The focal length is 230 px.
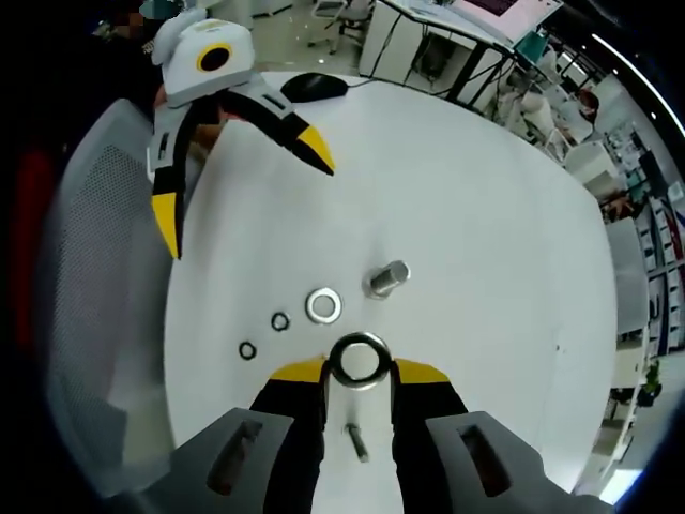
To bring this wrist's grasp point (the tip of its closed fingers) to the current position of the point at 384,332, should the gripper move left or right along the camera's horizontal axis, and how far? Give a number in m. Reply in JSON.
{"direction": "right", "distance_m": 0.032}

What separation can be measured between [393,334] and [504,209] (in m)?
0.27

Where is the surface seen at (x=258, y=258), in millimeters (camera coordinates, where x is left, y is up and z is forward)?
(95, 4, 223)

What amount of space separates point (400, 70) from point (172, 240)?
2067mm

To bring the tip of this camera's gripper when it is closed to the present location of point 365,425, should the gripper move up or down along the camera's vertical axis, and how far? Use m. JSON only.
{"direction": "down", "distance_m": 0.111}

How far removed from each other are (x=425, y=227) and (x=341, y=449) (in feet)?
0.90

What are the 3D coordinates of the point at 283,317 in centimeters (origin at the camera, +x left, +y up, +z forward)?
(6.6, -5.4, 21.2)

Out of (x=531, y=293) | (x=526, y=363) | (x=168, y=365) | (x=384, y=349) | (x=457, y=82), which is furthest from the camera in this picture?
(x=457, y=82)

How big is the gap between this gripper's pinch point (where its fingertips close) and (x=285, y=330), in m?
0.11

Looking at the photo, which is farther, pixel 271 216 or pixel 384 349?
pixel 271 216

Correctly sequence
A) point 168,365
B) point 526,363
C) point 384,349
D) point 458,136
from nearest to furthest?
point 384,349 < point 168,365 < point 526,363 < point 458,136

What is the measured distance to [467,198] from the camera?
0.29 meters

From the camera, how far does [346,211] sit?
9.91 inches

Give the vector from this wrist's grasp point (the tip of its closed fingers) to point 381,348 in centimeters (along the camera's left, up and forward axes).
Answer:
(-1.4, 1.1, 0.1)

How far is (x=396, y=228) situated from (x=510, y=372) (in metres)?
0.26

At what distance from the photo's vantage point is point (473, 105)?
4.695 feet

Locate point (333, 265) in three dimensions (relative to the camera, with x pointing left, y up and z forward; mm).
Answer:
(17, -3, 234)

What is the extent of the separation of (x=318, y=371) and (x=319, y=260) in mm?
151

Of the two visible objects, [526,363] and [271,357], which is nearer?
[271,357]

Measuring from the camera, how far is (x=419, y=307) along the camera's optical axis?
23.7 centimetres

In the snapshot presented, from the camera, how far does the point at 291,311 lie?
0.708ft

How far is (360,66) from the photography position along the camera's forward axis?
1.28m

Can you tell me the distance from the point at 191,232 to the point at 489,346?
0.39m

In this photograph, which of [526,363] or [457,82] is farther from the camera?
[457,82]

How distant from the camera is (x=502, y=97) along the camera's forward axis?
3.782 feet

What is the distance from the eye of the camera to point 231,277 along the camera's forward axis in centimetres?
21.4

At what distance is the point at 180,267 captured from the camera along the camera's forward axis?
20.5 centimetres
